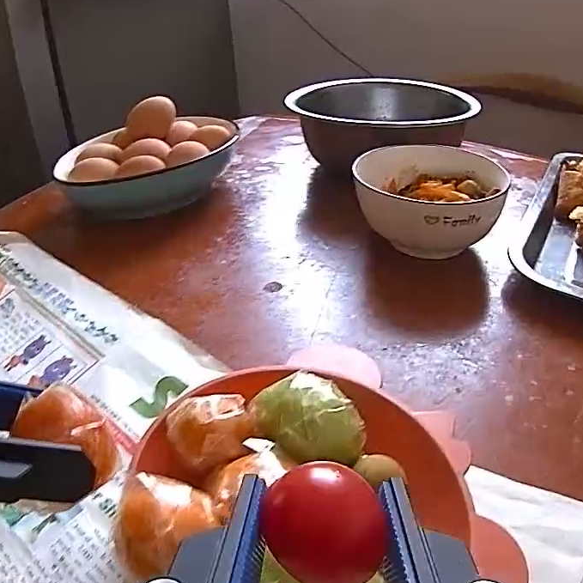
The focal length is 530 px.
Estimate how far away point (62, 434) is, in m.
0.147
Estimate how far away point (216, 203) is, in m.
0.464
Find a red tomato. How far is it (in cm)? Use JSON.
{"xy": [325, 527], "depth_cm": 10.4}
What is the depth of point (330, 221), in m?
0.425
